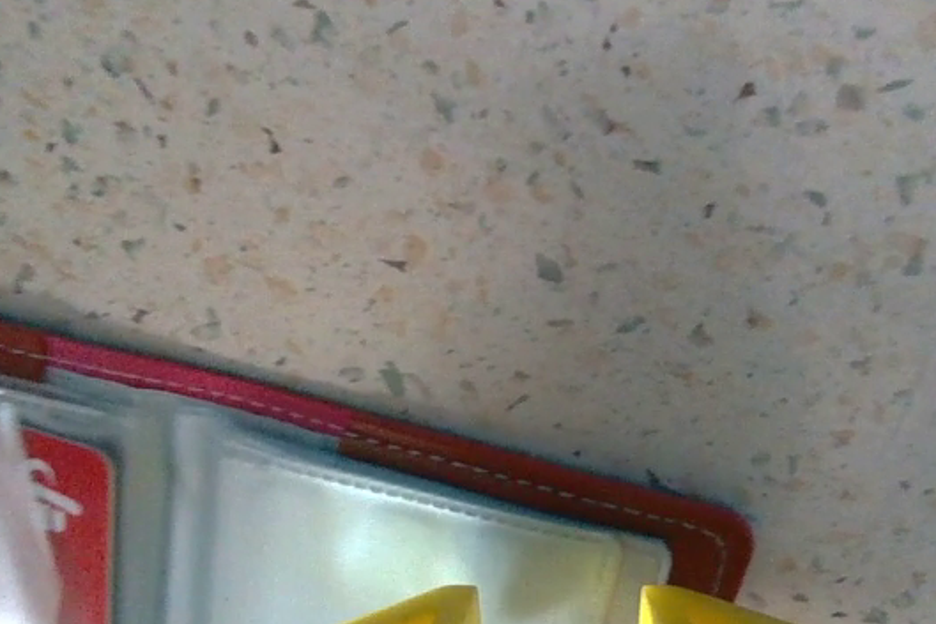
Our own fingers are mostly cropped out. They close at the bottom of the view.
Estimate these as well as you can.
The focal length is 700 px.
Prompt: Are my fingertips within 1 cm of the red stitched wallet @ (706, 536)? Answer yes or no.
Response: No.

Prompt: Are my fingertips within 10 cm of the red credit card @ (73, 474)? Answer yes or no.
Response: Yes.

